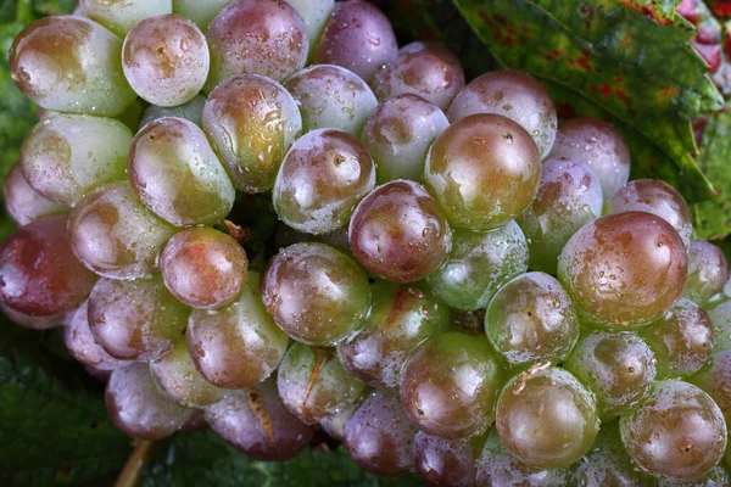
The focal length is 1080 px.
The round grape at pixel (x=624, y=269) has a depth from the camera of 15.0 centimetres.
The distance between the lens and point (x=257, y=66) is 16.8 centimetres.
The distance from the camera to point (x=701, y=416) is 15.0 centimetres.
